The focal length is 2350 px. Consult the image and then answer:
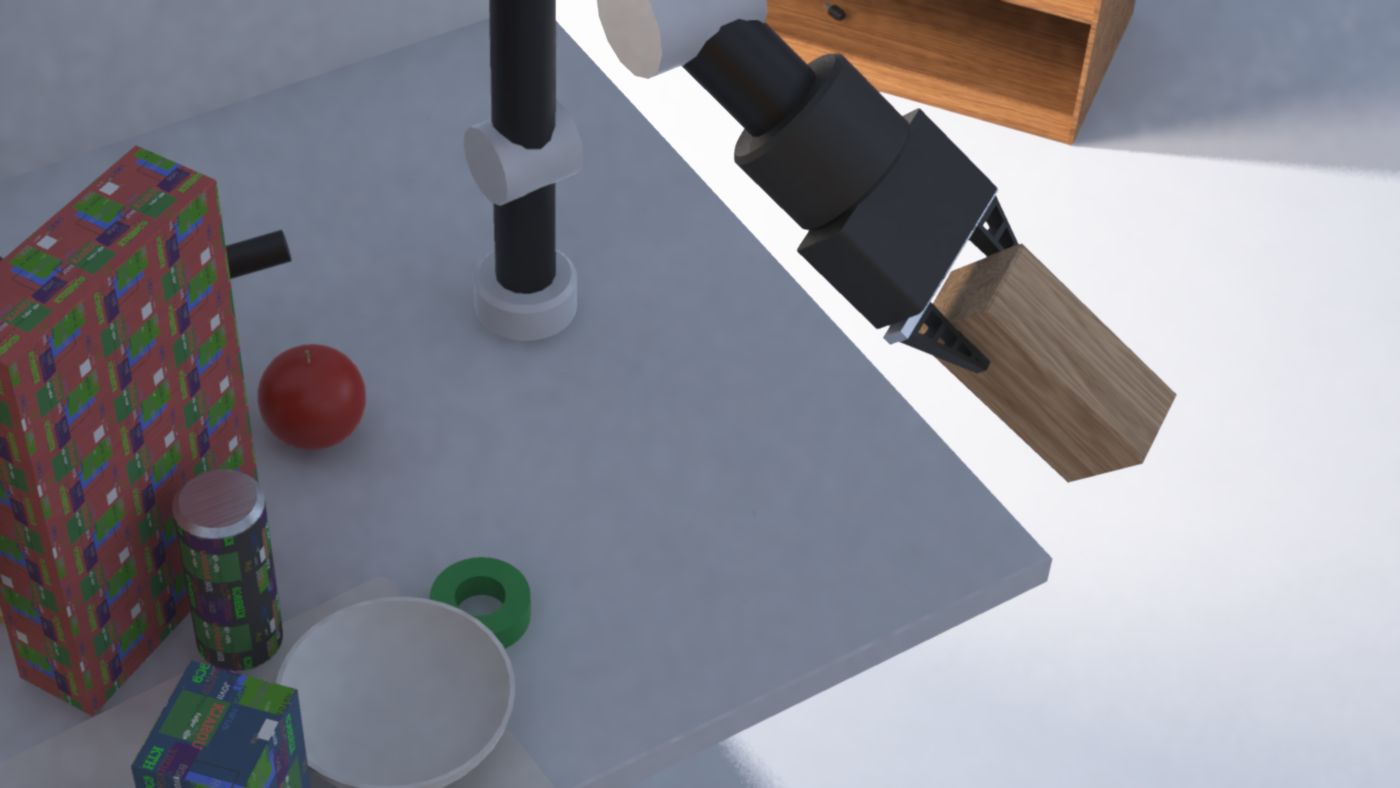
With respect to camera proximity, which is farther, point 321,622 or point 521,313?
point 521,313

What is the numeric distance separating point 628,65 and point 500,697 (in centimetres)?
45.8

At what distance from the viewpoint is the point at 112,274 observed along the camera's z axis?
4.096ft

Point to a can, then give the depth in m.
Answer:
[228, 569], 1.367 m

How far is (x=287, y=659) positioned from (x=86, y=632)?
0.12 meters

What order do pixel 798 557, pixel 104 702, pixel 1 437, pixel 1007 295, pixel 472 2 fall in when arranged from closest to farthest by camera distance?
pixel 1007 295 → pixel 1 437 → pixel 104 702 → pixel 798 557 → pixel 472 2

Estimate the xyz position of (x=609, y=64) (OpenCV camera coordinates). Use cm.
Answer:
(-11.3, -41.3, 294.4)

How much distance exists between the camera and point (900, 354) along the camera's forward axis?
8.555 ft

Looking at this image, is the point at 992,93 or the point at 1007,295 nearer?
the point at 1007,295

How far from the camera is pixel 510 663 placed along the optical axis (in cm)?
140.4

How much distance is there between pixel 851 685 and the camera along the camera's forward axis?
90.04 inches

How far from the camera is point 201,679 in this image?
4.150 feet

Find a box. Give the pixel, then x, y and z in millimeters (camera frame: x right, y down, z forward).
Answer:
(112, 419), at (-326, 14, 1304)

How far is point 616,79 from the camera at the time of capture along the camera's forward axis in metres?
2.92

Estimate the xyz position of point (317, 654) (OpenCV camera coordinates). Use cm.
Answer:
(-23.1, 15.8, 142.1)

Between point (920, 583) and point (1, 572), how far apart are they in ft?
1.87

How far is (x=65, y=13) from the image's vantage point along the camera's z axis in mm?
1684

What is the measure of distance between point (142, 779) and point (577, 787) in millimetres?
277

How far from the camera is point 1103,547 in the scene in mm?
2424
